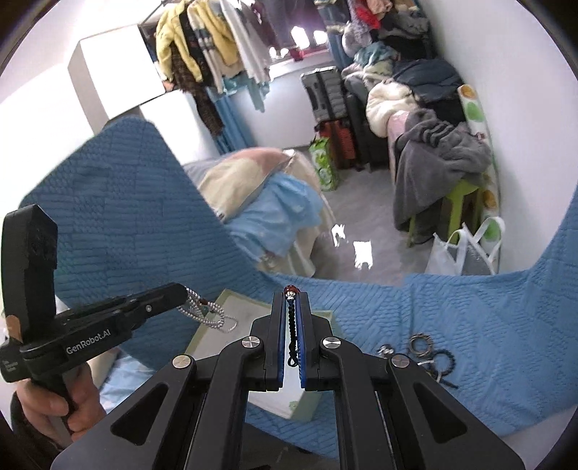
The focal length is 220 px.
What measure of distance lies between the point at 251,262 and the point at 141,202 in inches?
12.46

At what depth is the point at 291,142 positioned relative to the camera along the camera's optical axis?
2285 mm

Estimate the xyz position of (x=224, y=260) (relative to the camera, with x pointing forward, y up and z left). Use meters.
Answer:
(0.486, -0.045, 0.141)

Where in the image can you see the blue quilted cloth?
[488, 325]

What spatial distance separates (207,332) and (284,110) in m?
2.239

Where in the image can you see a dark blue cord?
(293, 333)

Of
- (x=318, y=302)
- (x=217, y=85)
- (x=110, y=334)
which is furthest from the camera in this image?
(x=217, y=85)

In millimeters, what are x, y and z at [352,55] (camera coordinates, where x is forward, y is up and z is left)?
(1188, 1408, -501)

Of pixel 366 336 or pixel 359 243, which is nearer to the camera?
pixel 366 336

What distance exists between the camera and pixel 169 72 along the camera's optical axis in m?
1.040

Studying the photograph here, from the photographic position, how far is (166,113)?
1776 millimetres

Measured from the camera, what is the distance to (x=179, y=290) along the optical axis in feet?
0.537

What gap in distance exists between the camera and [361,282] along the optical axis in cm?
96.5

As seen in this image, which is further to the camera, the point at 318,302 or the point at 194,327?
the point at 318,302

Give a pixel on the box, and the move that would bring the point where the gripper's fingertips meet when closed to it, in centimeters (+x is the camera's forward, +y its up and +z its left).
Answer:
[231, 325], offset (33.3, -15.5, 12.5)

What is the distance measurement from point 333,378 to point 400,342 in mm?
359

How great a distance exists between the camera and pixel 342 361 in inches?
2.64

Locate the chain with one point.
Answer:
(206, 313)

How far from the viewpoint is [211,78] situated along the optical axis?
101.8 cm

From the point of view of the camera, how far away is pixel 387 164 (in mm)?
1523

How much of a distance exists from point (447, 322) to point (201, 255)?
1.699ft
